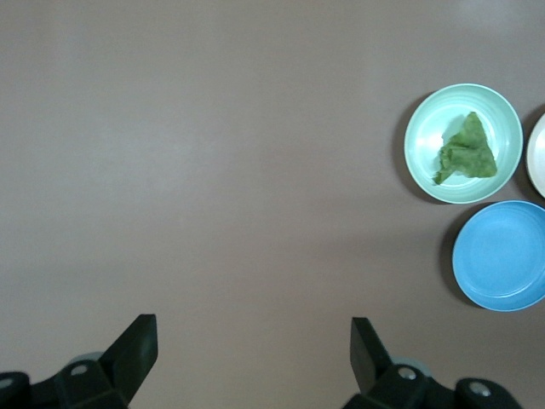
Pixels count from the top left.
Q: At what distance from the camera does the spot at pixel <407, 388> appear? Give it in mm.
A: approximately 96mm
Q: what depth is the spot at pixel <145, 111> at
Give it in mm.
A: approximately 563mm
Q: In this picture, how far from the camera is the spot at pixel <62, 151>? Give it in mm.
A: approximately 568mm
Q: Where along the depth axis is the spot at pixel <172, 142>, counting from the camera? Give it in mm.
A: approximately 568mm
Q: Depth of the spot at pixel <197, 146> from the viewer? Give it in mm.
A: approximately 569mm
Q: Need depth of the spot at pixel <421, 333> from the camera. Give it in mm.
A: approximately 608mm
